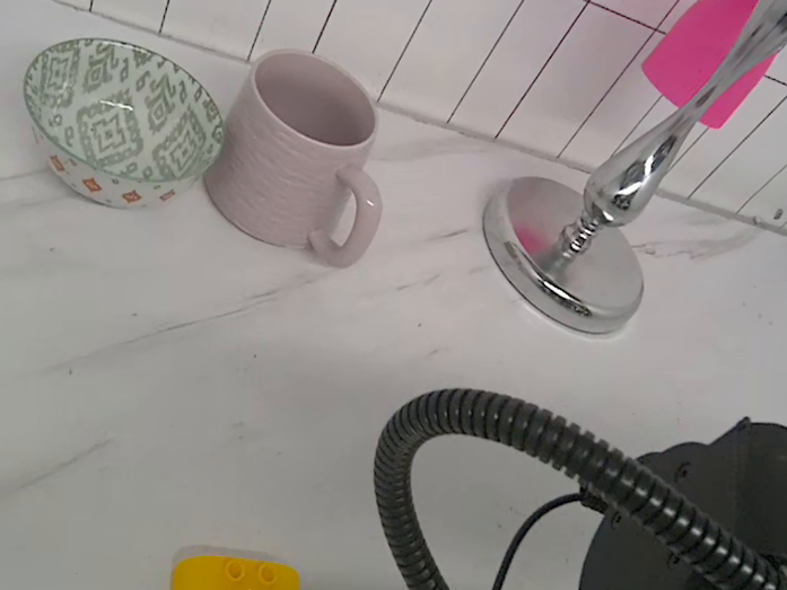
[request] Quick check: width of the lilac mug at 282,174? Use cm. Use a full sentence.
[reply] The real-world width of the lilac mug at 282,174 is close to 9.1 cm.
